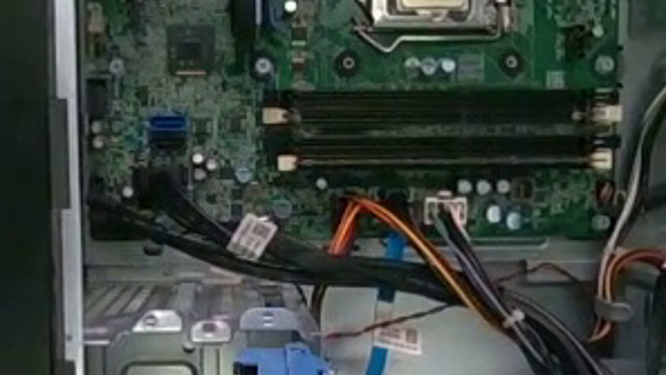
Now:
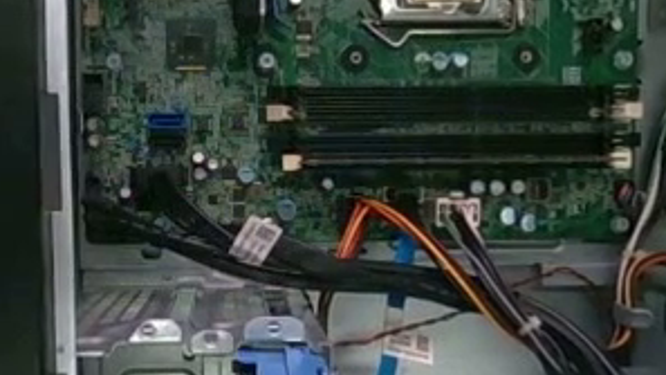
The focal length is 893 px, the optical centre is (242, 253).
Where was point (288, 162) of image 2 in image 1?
[283, 163]
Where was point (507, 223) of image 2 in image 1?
[493, 221]
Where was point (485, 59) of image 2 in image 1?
[472, 64]
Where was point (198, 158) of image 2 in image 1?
[197, 159]
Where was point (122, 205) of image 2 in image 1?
[124, 204]
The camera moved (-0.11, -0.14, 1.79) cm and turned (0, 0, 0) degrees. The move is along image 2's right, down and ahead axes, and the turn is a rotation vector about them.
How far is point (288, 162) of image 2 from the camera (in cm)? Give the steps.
Match in image 1: (283, 163)
Lens distortion: small
Corrected for the turn = (283, 163) rotated by (0, 0, 0) degrees = (283, 163)
Parallax in x = 283 - 288 = -5 px, too small to triangulate
Depth ≈ 38.0 cm
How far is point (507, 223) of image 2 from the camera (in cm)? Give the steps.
Match in image 1: (493, 221)
Lens distortion: small
Corrected for the turn = (493, 221) rotated by (0, 0, 0) degrees = (493, 221)
Parallax in x = 493 - 507 = -14 px
Pixels from centre = 493 - 242 = 251 px
Depth = (focal length * move right - pixels from centre * move ahead) / parallax = (893 * (-0.11) - 251 * 1.79) / (-14) = (-98.23 - 449.29) / (-14) = -547.52 / (-14) = 39.1 cm
